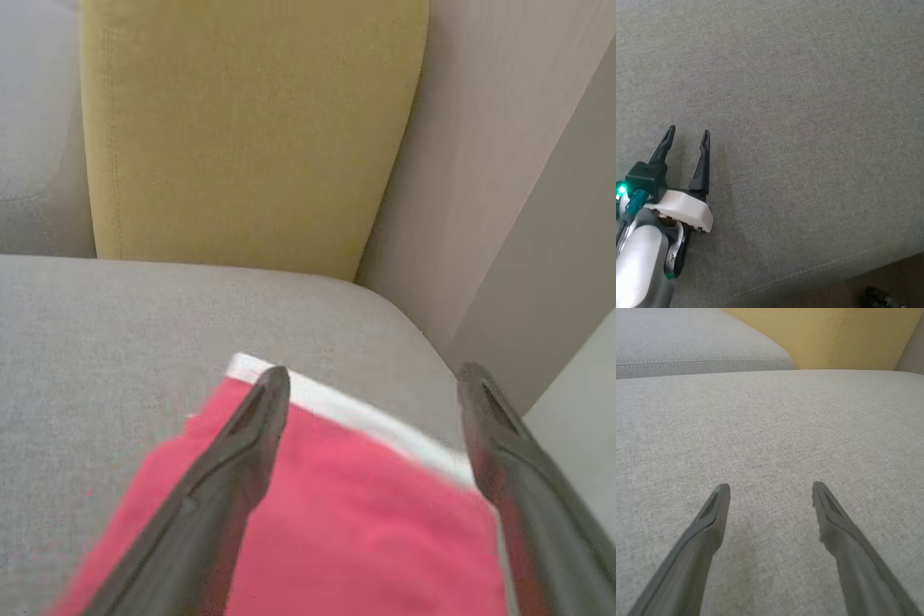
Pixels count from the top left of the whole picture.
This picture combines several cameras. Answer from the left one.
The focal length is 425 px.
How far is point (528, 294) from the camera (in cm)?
41.5
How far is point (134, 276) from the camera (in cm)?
32.7
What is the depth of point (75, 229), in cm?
46.7
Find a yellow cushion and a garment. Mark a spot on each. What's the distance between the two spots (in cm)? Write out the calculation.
Yellow cushion: pixel (247, 120), depth ~ 37.6 cm
Garment: pixel (340, 526), depth ~ 22.3 cm
Offset across the image ~ 31.0 cm
Depth offset = 37.6 - 22.3 = 15.3 cm
Total distance = sqrt(offset across the image**2 + depth offset**2) = sqrt(31.0**2 + 15.3**2) = 34.6 cm
